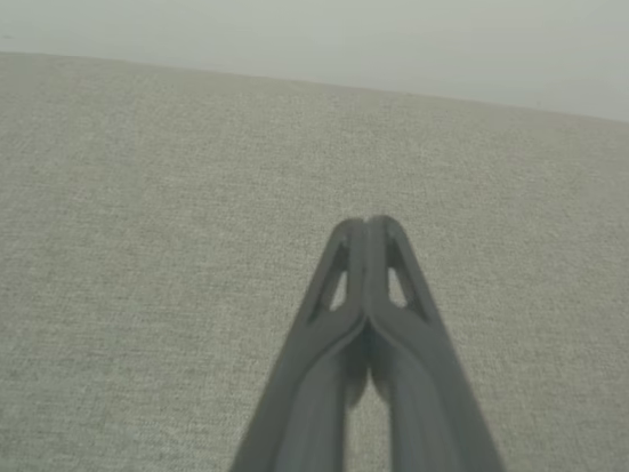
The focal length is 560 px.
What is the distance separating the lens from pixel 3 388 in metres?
0.230

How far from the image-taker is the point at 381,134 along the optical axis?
40.6 centimetres

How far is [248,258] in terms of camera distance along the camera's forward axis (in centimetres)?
29.0

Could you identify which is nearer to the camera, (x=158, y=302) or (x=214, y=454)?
(x=214, y=454)

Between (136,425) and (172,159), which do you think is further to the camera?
(172,159)

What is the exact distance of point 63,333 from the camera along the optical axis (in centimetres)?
25.1

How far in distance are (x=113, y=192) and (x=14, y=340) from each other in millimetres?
106

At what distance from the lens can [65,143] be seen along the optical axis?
366mm

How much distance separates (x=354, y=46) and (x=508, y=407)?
0.525 m

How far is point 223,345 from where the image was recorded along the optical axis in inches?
9.76

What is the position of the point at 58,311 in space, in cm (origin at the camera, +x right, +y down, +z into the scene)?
(-10.9, 3.1, 26.0)

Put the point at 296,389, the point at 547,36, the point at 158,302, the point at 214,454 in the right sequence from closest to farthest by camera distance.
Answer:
the point at 296,389 → the point at 214,454 → the point at 158,302 → the point at 547,36

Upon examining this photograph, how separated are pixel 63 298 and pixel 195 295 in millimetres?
56

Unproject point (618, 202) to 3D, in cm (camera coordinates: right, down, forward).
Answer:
(20.3, -2.2, 35.0)

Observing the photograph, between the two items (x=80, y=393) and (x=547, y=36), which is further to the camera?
(x=547, y=36)

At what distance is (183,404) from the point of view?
22.7 cm

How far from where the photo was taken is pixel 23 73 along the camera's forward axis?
1.507 ft

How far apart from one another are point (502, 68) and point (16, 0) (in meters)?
0.577

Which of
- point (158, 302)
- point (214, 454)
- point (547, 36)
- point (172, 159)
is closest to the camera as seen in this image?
point (214, 454)

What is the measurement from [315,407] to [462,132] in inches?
15.02

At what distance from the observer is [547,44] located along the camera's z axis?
633 millimetres

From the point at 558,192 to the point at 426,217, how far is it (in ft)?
0.343

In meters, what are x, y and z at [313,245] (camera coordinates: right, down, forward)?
(0.000, 0.004, 0.300)
